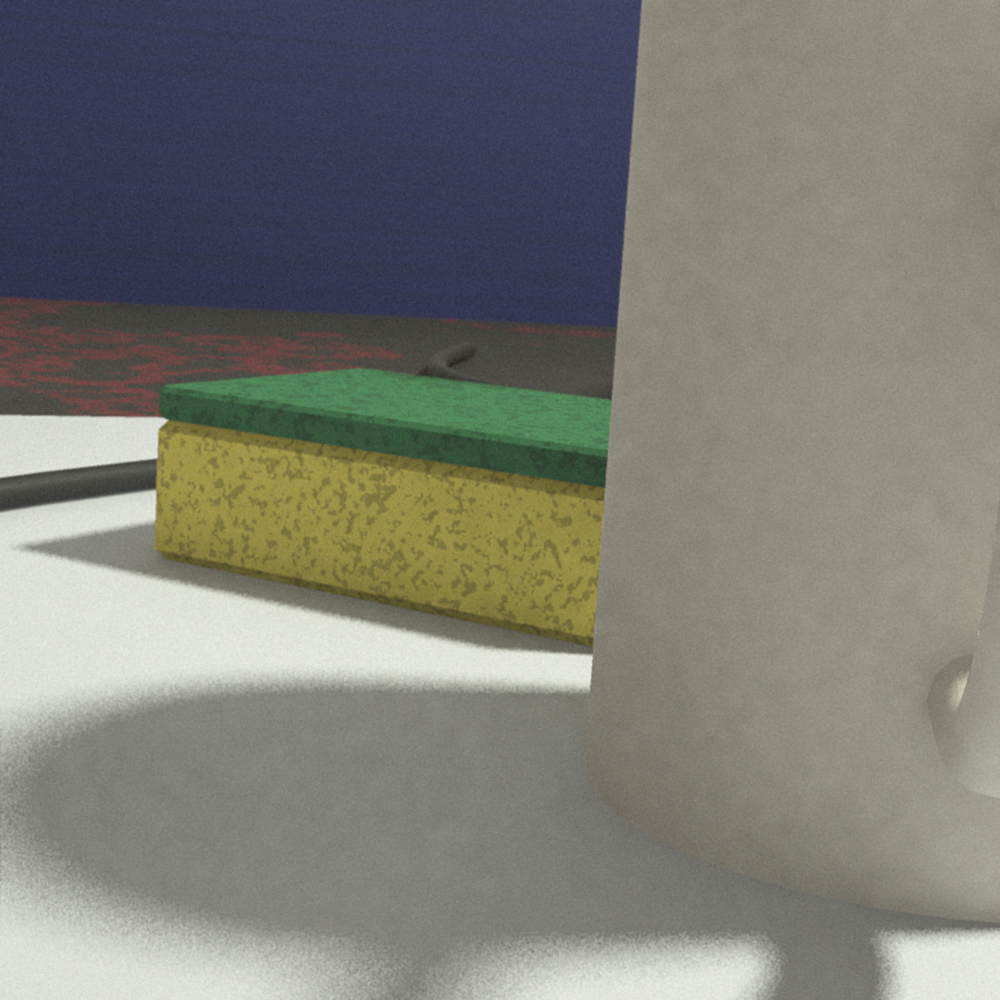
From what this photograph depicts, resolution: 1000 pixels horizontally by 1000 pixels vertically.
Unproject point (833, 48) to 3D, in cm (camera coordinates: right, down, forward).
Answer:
(3.3, -4.5, 18.1)

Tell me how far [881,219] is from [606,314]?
84.4cm

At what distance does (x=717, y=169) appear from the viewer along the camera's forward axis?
7.58 inches

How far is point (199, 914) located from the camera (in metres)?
0.18

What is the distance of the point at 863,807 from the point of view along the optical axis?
18.9 centimetres

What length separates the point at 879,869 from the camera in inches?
7.44

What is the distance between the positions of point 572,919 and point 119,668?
10.2cm

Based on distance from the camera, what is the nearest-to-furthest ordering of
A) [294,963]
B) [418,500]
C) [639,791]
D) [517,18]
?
[294,963] < [639,791] < [418,500] < [517,18]

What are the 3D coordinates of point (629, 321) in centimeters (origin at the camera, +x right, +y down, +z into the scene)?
(1.5, -2.1, 21.1)

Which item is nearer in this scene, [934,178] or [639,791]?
[934,178]

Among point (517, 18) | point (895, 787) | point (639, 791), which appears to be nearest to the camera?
point (895, 787)

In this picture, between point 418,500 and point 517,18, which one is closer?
point 418,500

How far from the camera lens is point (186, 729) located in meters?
0.23

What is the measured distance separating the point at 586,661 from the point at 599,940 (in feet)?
0.35

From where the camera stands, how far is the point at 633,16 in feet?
3.26

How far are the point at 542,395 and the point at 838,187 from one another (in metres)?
0.17

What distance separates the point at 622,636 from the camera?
0.21 metres

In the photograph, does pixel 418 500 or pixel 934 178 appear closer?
pixel 934 178

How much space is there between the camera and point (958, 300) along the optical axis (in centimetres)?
17.9

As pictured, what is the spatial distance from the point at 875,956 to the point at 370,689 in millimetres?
100

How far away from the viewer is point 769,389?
7.44 inches

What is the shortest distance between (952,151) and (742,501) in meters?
0.04

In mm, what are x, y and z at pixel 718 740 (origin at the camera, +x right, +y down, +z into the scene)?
(24, 26, 197)
